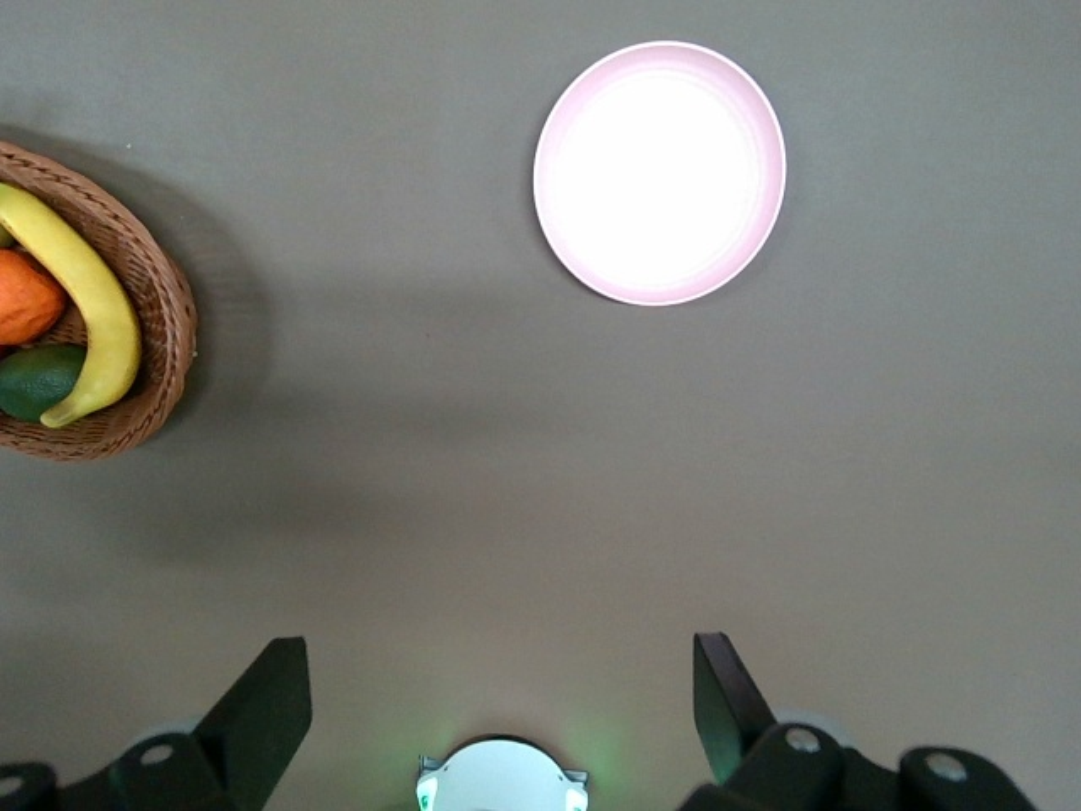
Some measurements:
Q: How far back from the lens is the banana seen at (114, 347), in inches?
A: Looks like 20.5in.
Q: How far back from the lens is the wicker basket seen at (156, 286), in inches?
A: Looks like 19.6in.
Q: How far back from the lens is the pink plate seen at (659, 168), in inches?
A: Looks like 20.4in.
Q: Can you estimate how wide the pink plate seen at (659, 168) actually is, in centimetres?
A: It measures about 19.5cm.
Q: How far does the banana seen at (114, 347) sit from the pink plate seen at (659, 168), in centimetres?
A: Best guess: 45.9cm.
